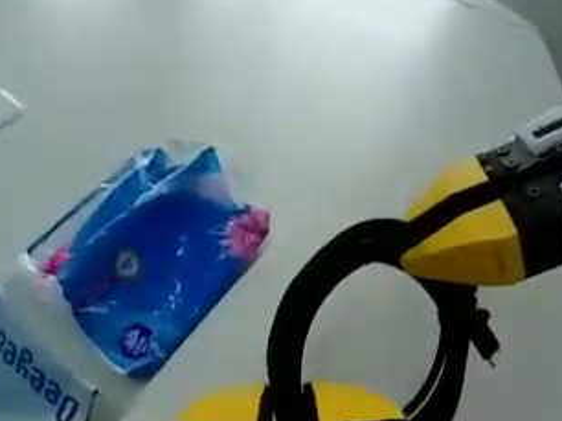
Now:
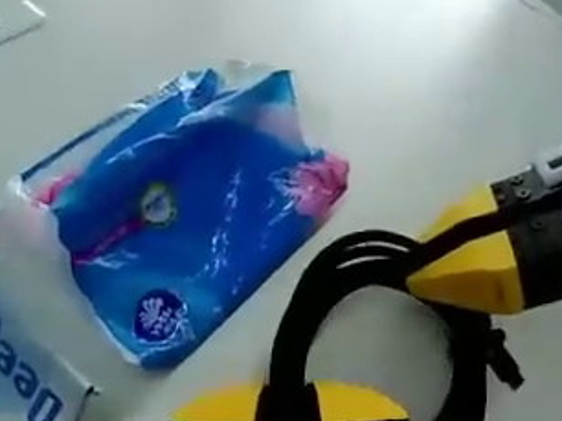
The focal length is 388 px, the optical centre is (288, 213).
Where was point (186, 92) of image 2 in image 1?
[141, 169]
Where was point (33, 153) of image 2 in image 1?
[32, 232]
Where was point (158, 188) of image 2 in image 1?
[127, 251]
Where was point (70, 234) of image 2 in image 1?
[70, 292]
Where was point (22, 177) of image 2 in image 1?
[28, 252]
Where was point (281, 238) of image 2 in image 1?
[220, 276]
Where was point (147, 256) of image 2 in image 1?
[124, 301]
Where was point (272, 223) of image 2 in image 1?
[212, 266]
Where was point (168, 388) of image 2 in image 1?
[149, 391]
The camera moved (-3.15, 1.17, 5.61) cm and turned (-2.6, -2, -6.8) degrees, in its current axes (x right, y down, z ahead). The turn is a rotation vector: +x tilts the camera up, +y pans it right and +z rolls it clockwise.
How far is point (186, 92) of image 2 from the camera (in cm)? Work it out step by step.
Match in image 1: (141, 169)
Lens distortion: too large to triangulate
Depth by eye ≈ 19.3 cm
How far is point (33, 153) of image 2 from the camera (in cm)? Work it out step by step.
Match in image 1: (32, 232)
Lens distortion: too large to triangulate
Depth by eye ≈ 15.5 cm
